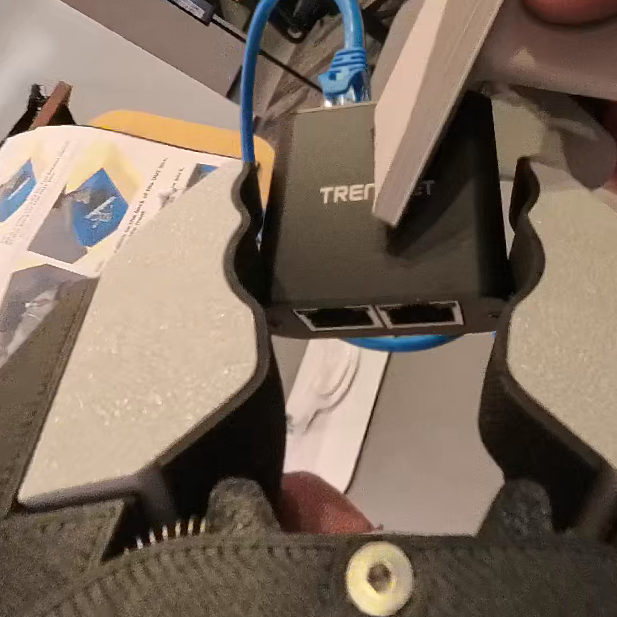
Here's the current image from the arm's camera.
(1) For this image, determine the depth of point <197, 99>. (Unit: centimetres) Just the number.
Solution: 481
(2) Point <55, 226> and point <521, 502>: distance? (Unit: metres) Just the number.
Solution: 0.56
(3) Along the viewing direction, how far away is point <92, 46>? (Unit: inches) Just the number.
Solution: 175
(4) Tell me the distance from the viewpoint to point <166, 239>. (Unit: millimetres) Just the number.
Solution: 101
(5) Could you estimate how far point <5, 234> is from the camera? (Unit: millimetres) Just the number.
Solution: 570
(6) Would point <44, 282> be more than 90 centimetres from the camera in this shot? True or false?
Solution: False
